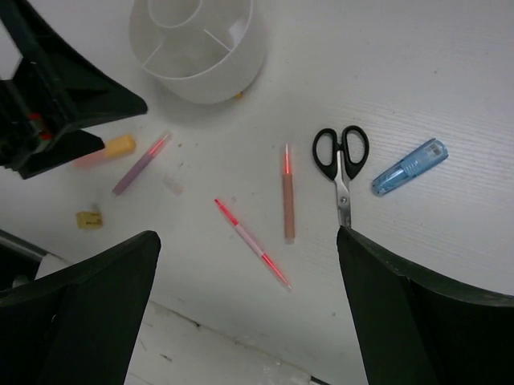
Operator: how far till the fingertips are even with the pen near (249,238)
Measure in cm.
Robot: 12.4 centimetres
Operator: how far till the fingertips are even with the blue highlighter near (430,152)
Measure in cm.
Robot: 16.9 centimetres
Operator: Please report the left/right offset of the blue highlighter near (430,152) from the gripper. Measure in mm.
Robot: right by 191 millimetres
